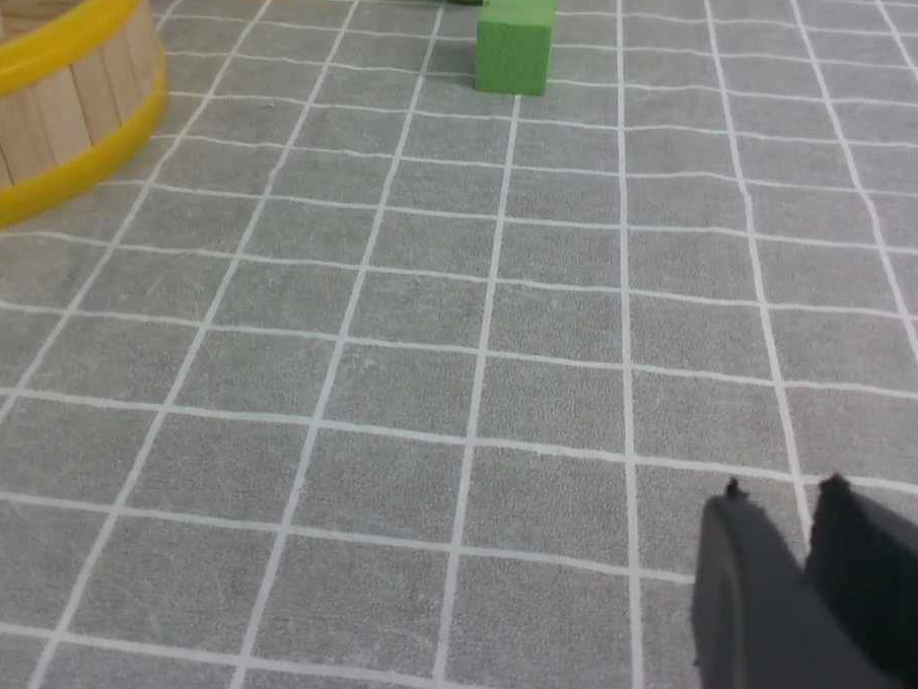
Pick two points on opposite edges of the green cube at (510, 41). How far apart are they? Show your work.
Actual span ≈ 3.4 cm
Edges: (477, 37), (550, 46)
Span in the image = sqrt((550 - 477)^2 + (46 - 37)^2) = 74 px
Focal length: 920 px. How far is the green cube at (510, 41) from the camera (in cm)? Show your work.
Depth = focal length * actual span / span in the image = 920 * 3.4 / 74 = 42.3 cm
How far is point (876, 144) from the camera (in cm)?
40.8
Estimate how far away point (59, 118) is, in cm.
35.9
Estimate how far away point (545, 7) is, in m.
0.429
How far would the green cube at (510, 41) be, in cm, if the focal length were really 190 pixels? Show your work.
Depth = focal length * actual span / span in the image = 190 * 3.4 / 74 = 8.7 cm
